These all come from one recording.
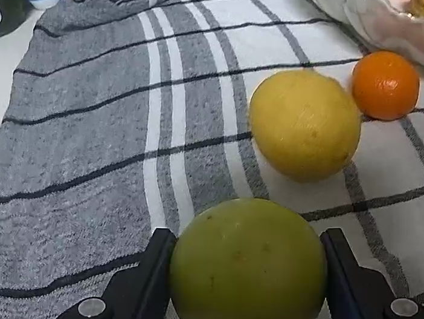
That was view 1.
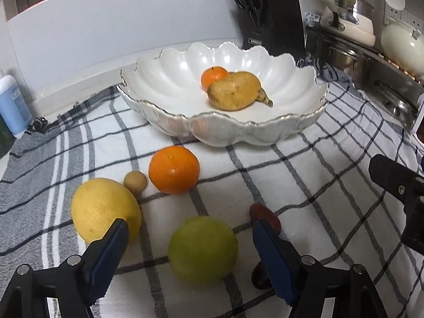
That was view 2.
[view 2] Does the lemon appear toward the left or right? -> left
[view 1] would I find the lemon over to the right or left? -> right
